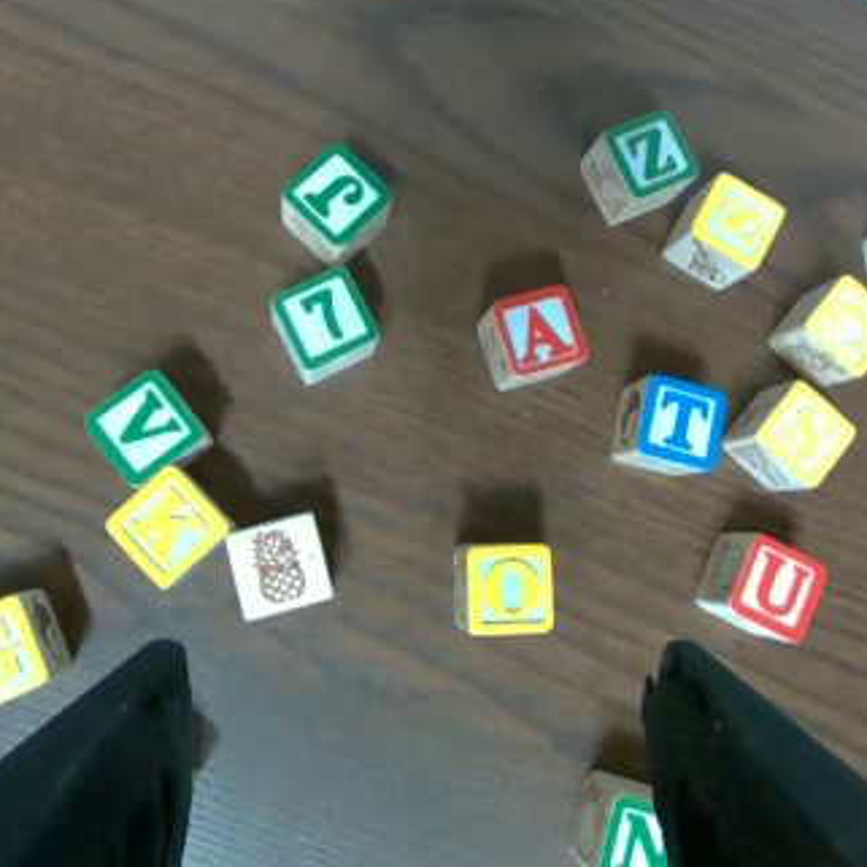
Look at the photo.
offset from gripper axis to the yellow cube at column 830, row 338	right 0.16 m, down 0.06 m
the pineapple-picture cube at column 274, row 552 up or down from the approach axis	down
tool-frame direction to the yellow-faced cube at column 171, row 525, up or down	down
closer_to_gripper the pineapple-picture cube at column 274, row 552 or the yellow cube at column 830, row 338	the pineapple-picture cube
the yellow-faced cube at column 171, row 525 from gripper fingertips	0.21 m
